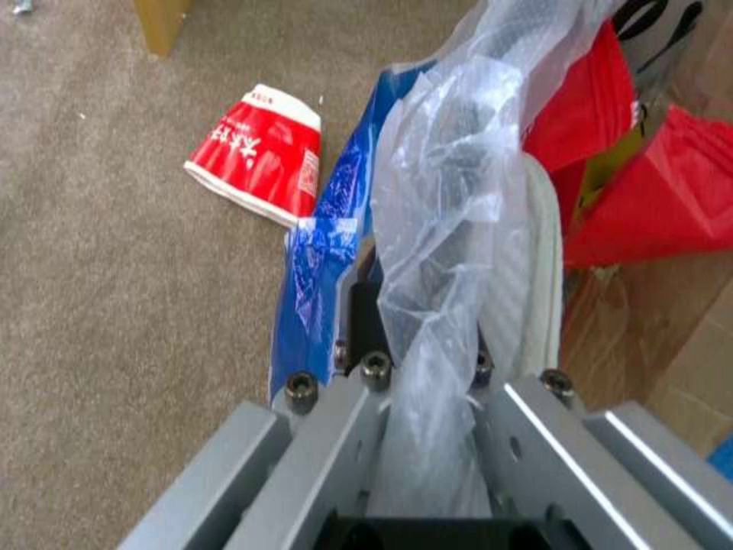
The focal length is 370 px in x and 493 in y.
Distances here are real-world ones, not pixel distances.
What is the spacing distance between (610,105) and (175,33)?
1.872 ft

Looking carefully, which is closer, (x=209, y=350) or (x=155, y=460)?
(x=155, y=460)

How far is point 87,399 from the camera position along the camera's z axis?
0.352 m

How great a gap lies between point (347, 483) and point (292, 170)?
382mm

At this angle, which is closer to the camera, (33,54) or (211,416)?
(211,416)

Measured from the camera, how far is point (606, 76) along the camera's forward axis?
4.23 inches

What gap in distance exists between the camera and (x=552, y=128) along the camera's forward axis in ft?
0.387

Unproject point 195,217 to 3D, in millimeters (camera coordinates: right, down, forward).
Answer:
(-197, -51, 431)

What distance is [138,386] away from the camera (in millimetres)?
363

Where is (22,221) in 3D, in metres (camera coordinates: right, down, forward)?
(-0.369, -0.044, 0.398)

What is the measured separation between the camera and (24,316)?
1.209ft

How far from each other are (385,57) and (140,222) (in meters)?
0.378

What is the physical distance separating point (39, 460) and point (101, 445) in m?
0.050

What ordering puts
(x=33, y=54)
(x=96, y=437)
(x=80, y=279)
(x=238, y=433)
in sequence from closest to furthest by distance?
(x=238, y=433) < (x=96, y=437) < (x=80, y=279) < (x=33, y=54)

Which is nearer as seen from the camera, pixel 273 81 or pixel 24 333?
pixel 24 333

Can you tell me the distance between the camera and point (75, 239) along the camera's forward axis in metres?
0.400

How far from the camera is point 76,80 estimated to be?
0.468m

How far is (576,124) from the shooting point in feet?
0.373

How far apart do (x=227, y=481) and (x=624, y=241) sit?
0.112 metres

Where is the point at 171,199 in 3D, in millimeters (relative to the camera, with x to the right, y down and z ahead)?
(-227, -67, 433)

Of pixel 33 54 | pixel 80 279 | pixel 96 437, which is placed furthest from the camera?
pixel 33 54

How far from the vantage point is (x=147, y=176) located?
43.8cm

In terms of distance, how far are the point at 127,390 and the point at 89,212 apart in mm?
165
